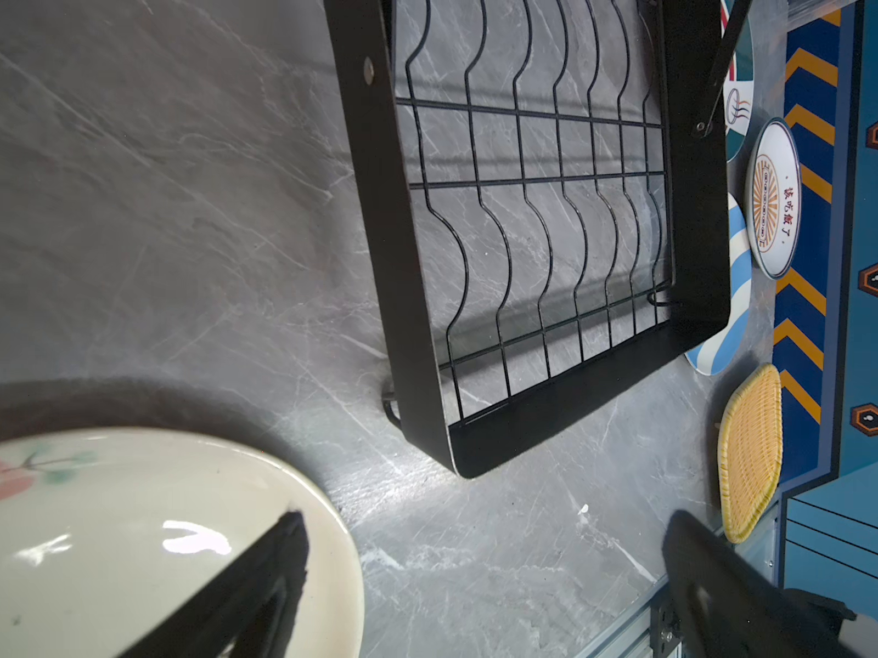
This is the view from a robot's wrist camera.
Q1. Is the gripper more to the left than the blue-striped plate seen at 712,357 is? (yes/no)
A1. yes

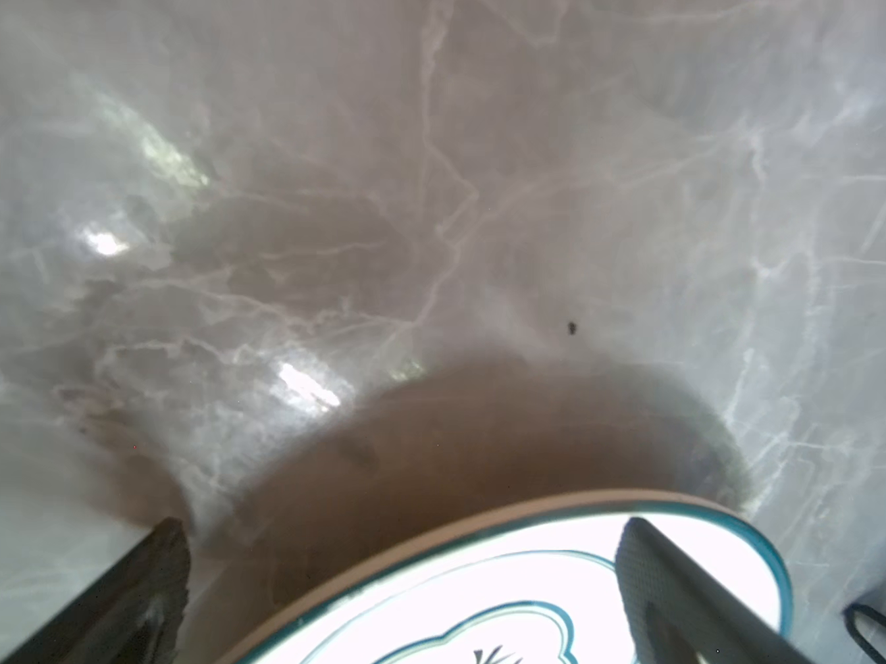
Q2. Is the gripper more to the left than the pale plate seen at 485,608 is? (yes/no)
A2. yes

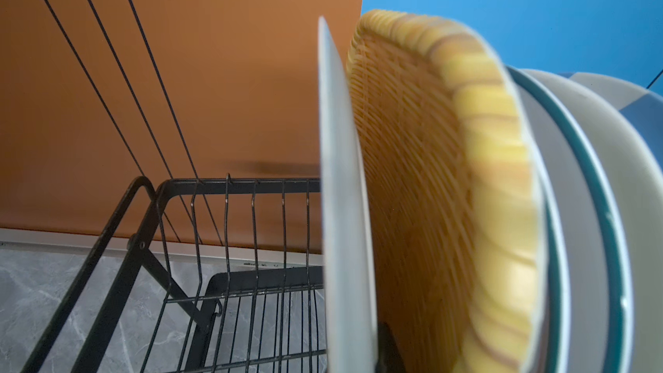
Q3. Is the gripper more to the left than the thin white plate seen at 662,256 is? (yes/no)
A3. yes

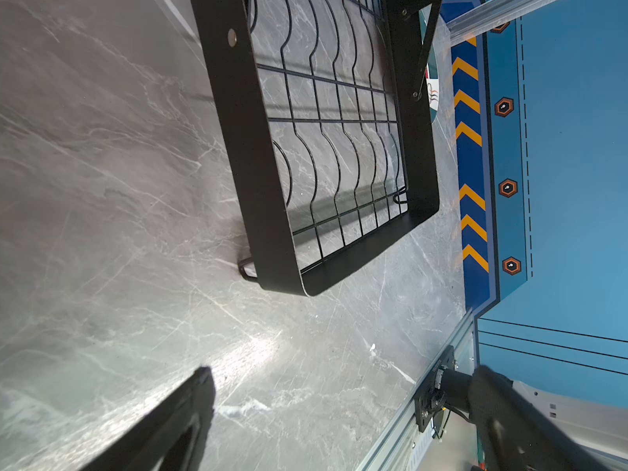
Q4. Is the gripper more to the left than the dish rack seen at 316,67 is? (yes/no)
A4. no

